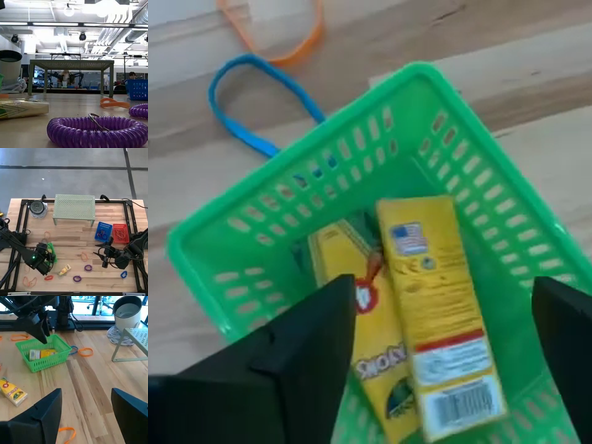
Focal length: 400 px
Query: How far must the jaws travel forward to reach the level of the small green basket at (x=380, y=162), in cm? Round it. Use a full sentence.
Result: The approach-axis offset between the TCP and the small green basket at (x=380, y=162) is 9cm.
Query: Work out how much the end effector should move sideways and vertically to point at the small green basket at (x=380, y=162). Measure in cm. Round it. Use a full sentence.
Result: Before approaching the small green basket at (x=380, y=162), the arm must first move 2cm to the left and 2cm up.
